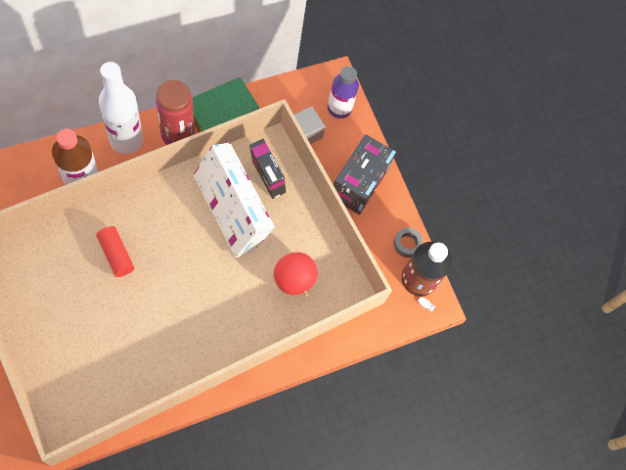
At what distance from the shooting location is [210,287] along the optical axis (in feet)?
4.688

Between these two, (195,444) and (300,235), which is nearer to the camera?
(300,235)

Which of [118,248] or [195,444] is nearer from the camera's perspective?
[118,248]

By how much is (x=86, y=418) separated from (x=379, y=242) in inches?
22.70

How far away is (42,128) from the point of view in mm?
1898

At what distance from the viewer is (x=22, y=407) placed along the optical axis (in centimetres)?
125.8

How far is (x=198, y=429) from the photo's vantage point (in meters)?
2.087

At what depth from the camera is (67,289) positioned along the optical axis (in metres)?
1.403

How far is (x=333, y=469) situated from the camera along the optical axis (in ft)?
6.835

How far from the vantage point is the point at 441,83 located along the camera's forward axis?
99.51 inches

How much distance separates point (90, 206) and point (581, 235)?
149.8cm

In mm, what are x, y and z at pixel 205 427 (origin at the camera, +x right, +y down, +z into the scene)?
(-268, 482, 2090)

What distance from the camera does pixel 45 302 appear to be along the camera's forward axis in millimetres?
1392

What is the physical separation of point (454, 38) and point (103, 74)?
5.092 ft

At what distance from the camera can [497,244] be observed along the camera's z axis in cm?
235.2

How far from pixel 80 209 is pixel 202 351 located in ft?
1.086

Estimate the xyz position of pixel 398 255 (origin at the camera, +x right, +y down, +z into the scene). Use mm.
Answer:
(155, 36, 1488)

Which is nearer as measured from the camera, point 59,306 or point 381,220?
point 59,306

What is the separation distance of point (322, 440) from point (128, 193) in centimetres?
93.5

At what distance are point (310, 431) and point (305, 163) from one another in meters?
0.868

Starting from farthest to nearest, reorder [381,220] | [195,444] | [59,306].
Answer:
[195,444] → [381,220] → [59,306]

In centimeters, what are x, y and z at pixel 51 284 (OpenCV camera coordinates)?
(-43.6, 8.3, 140.4)

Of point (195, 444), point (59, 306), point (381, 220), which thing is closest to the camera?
point (59, 306)
